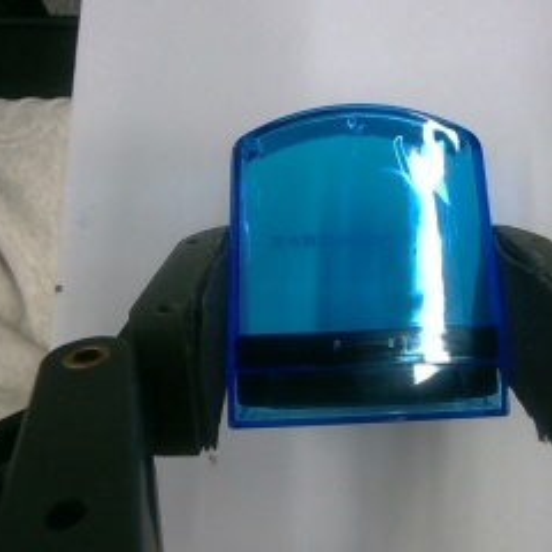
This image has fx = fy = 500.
Width-wise, the blue case comes in at 0.048 m.
From the viewpoint of this photo, the blue case is 0.088 m away.
